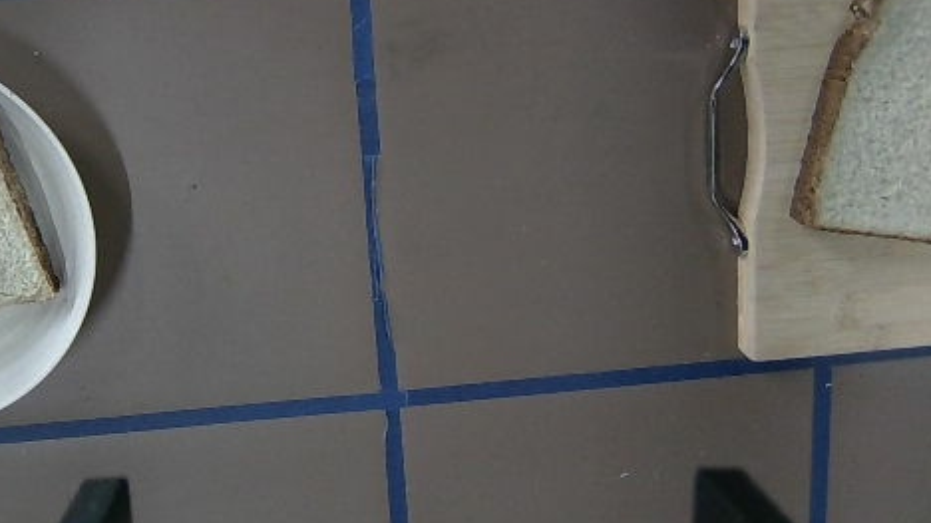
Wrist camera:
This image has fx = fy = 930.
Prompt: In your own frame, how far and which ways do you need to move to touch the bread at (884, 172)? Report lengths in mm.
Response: Right by 256 mm; up by 20 mm; forward by 299 mm

